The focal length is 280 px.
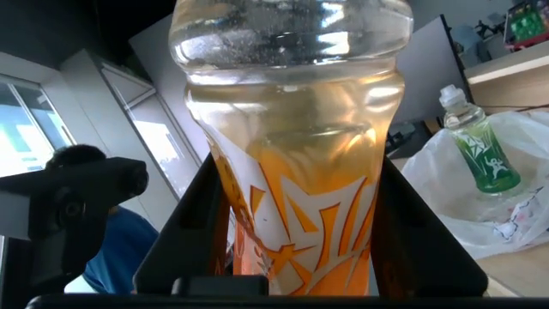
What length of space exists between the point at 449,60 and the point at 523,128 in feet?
1.342

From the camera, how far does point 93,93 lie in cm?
242.6

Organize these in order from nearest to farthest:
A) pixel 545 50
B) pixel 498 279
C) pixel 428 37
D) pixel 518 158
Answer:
1. pixel 498 279
2. pixel 518 158
3. pixel 545 50
4. pixel 428 37

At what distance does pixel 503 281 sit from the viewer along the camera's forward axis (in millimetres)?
365

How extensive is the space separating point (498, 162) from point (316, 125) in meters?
0.600

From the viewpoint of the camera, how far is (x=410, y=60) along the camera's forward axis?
0.950m

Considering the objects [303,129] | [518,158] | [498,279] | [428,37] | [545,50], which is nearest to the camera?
[303,129]

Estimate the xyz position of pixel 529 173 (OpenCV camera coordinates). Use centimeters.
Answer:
(47.4, 3.2, 51.2)

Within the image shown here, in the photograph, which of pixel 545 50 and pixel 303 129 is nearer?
pixel 303 129

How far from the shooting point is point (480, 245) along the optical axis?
1.363 ft

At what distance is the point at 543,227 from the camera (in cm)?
38.3

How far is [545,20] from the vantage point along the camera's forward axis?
1529mm

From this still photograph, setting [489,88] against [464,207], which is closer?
[464,207]

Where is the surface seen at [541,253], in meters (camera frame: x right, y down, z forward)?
(0.359, 0.130, 0.372)

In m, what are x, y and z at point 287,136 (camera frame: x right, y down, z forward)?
(0.004, -0.005, 0.074)

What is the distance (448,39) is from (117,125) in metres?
2.490

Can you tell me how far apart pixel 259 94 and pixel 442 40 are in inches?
37.88

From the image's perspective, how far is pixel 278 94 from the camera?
7.2cm

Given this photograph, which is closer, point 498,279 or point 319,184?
point 319,184

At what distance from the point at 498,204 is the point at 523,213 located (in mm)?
133

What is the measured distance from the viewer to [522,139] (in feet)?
1.649

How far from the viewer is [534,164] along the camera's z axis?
1.665ft

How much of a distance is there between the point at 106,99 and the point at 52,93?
44.4cm
